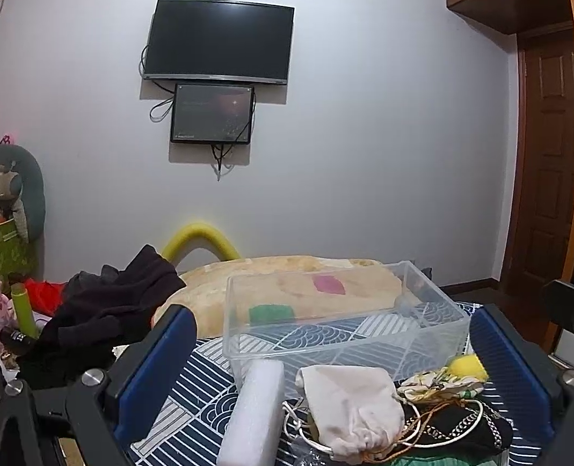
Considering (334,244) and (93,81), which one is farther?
(334,244)

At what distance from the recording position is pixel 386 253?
195.3 centimetres

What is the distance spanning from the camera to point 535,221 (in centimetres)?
179.3

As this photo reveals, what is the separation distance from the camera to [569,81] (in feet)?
4.454

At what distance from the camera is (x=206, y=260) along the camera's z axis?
171.0cm

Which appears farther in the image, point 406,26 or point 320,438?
point 406,26

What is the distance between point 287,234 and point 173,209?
0.619 meters

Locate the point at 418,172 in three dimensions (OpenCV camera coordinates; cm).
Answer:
(79.5, -37.0, 187.1)

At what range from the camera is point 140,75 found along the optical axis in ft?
4.653

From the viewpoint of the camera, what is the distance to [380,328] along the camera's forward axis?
0.424 m

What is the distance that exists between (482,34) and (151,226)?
8.208 ft

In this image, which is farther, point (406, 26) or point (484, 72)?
point (484, 72)

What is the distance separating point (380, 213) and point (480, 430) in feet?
5.731

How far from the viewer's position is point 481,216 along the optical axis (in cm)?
207.3

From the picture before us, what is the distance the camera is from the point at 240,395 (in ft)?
0.758

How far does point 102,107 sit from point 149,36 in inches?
16.51

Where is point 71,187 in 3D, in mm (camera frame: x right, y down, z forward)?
(-1148, -214, 1457)
